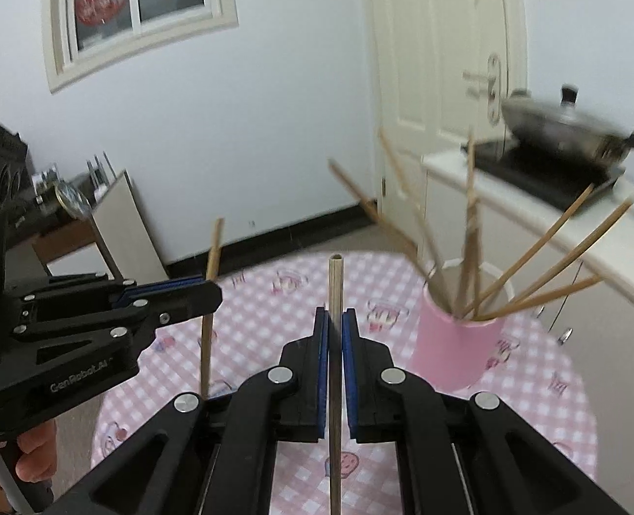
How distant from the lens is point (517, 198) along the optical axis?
0.423 m

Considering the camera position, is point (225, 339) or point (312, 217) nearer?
point (225, 339)

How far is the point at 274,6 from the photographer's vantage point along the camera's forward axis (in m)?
1.102

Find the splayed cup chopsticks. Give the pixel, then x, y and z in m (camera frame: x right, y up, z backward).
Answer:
(537, 246), at (0.183, 0.007, -0.205)

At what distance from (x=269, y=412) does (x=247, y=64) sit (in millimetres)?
1560

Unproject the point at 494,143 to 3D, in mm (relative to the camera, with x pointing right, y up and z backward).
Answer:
(385, 245, -543)

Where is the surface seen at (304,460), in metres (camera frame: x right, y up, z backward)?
(-0.013, -0.186, -0.232)

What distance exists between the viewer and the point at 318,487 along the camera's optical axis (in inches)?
8.23

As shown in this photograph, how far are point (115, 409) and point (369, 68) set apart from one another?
1744 mm

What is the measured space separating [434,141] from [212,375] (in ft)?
4.153

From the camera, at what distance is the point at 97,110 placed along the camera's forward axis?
3.539 feet

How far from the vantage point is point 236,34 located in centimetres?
113.6

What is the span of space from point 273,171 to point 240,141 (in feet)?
0.823

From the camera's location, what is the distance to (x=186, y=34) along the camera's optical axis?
105.5 cm

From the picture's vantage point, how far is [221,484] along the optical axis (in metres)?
0.045

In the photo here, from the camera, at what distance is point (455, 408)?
0.071 m

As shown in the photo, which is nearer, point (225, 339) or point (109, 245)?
point (225, 339)

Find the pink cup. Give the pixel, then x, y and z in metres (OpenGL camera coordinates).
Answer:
[457, 343], at (0.112, -0.071, -0.220)

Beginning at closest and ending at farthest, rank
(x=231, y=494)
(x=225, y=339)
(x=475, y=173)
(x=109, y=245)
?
(x=231, y=494), (x=225, y=339), (x=475, y=173), (x=109, y=245)
